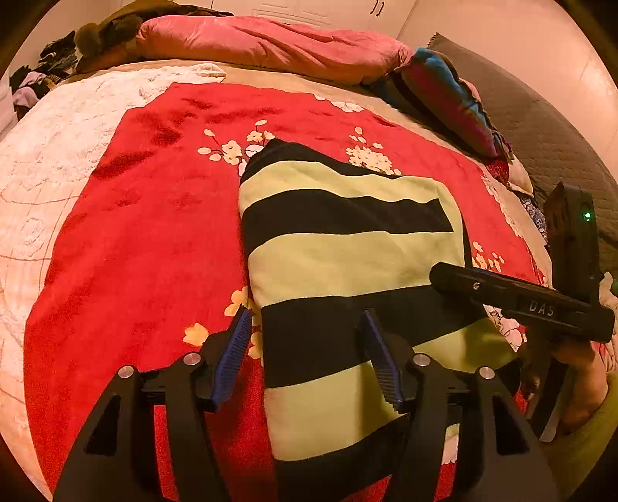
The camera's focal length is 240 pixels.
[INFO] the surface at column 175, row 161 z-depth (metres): 0.214
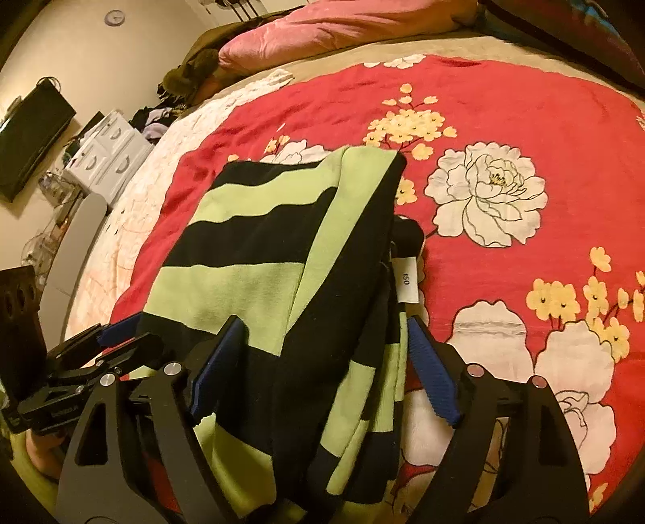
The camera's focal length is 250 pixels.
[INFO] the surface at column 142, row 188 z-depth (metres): 0.520
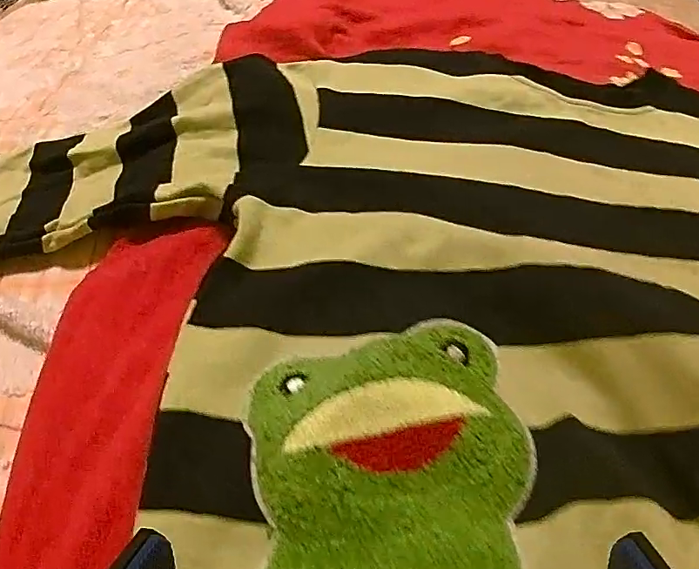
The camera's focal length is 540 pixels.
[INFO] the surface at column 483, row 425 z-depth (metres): 0.187
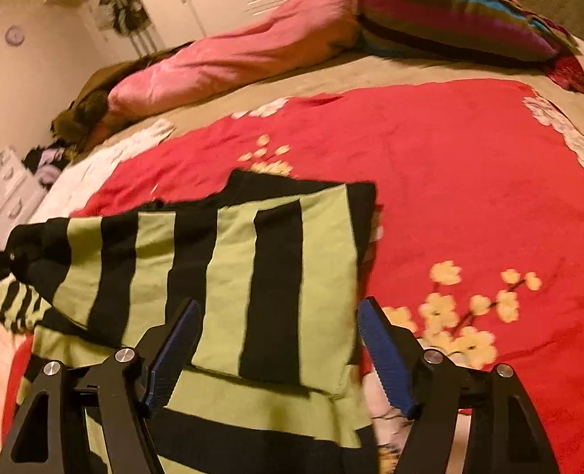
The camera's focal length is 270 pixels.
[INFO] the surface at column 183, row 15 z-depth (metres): 1.652
